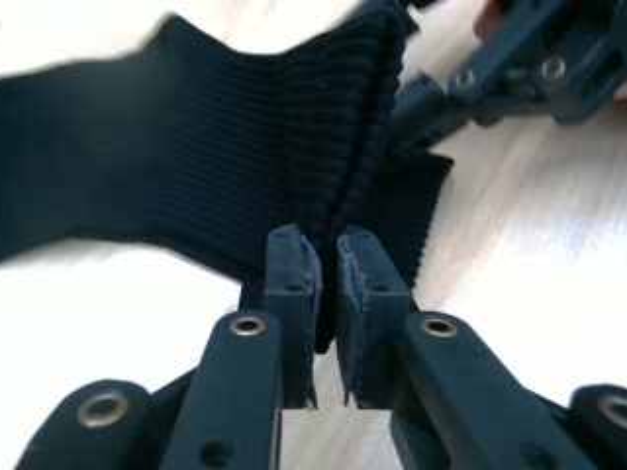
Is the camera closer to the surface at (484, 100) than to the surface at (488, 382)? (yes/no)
no
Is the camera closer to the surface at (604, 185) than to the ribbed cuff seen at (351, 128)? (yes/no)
no
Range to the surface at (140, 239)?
Estimated at 140 millimeters.
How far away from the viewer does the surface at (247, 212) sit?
Approximately 141 millimeters.
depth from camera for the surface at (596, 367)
That's 127 millimeters.
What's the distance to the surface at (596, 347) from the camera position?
Somewhere near 130 millimeters.
